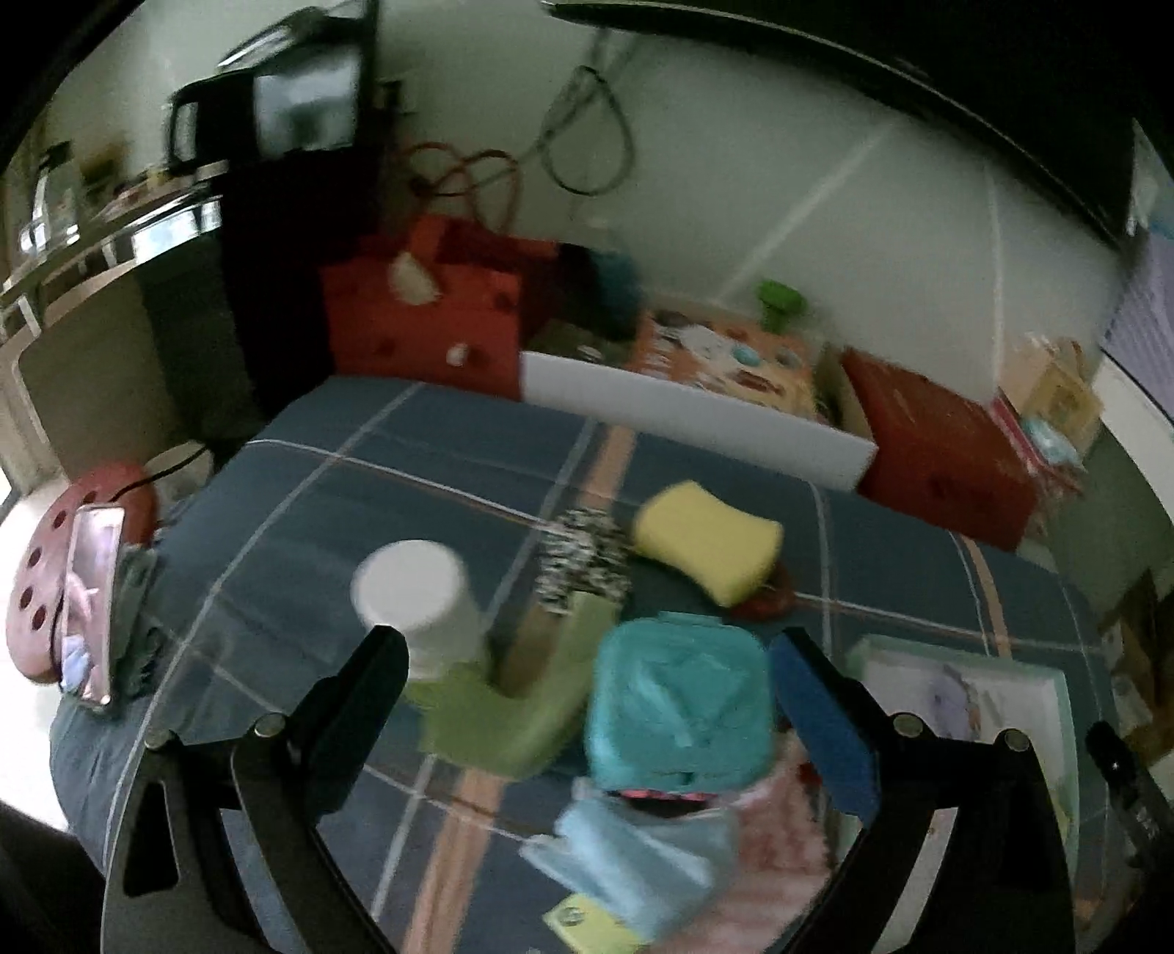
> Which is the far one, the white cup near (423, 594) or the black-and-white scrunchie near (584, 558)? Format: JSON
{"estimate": "black-and-white scrunchie"}
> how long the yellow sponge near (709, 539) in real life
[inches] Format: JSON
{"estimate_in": 4.1}
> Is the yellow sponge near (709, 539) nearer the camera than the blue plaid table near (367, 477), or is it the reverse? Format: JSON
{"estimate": "yellow sponge"}
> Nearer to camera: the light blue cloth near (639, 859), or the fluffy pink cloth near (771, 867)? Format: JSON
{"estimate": "light blue cloth"}
